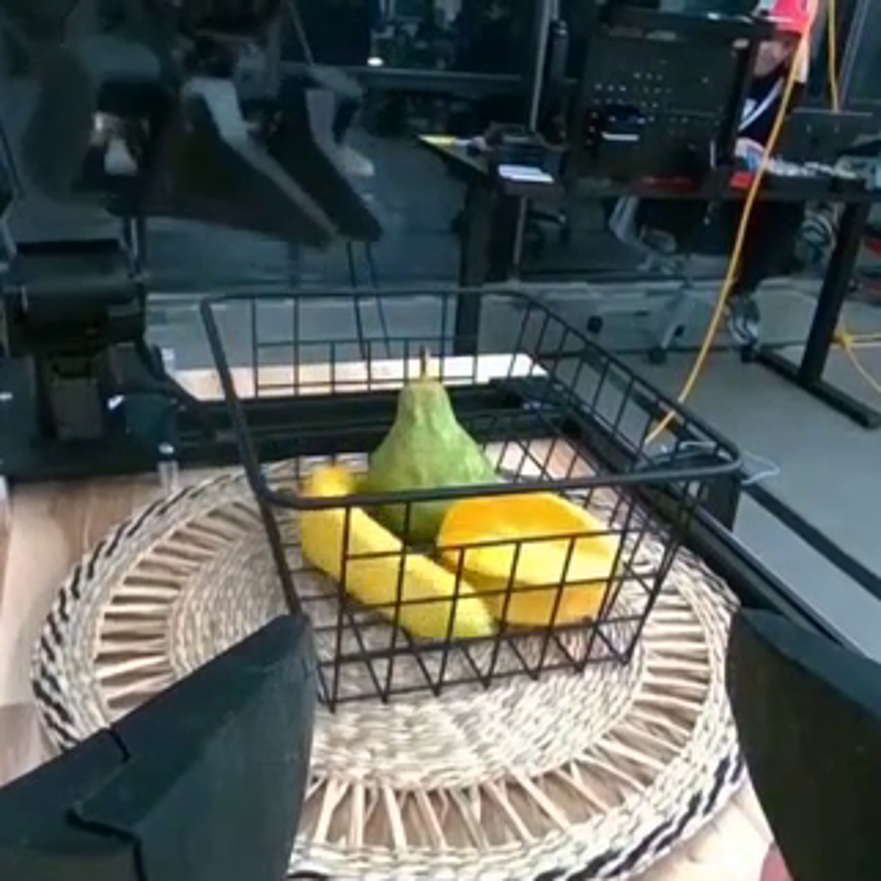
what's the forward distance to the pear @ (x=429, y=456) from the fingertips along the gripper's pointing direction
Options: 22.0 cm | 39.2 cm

39.2 cm

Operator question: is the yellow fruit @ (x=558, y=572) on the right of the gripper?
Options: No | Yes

Yes

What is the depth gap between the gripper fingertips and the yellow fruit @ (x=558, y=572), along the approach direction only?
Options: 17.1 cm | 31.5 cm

31.5 cm

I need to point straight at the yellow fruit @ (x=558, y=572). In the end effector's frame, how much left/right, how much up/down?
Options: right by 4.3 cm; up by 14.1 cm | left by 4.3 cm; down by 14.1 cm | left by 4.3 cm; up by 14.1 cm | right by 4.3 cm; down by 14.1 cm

right by 4.3 cm; down by 14.1 cm

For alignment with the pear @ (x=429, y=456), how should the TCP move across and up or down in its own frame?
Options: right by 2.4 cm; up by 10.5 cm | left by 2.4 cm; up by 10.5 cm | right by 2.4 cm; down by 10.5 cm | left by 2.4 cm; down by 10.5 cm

left by 2.4 cm; down by 10.5 cm

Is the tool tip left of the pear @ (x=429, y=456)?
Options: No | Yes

No

